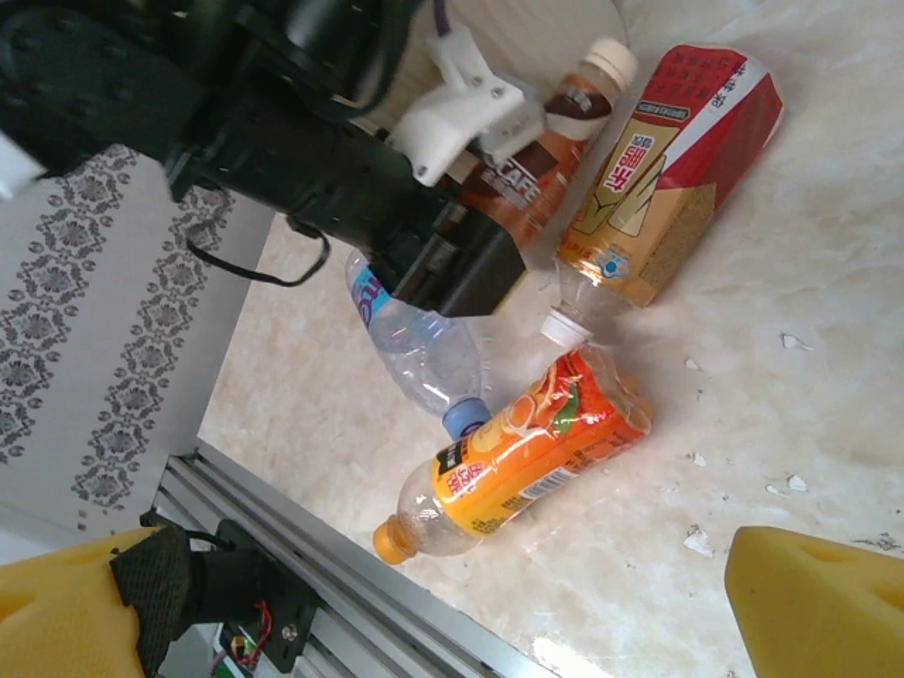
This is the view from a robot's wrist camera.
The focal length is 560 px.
Question: What's the offset between my fingertips and the cream cap near <612, 61>, per axis of my own frame? Measure in cm.
Answer: right 11.0, up 8.3, forward 35.3

Question: Is the orange bottle near <530, 454> right of the gripper or left of it?
Answer: right

Question: What is the projected distance from the fingertips to the orange bottle near <530, 454> along the approach direction? Measure in cm. Leave out the unit.
Answer: 18.3

